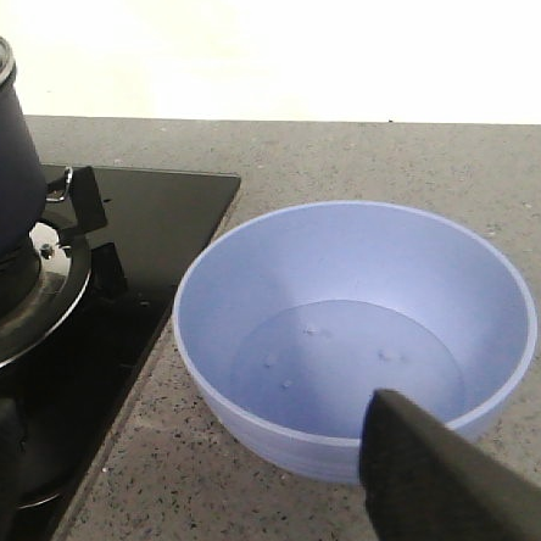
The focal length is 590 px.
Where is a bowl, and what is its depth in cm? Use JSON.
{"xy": [322, 305], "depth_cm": 33.5}
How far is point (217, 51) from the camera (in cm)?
53.1
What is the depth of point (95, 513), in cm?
27.8
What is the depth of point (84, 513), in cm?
27.9
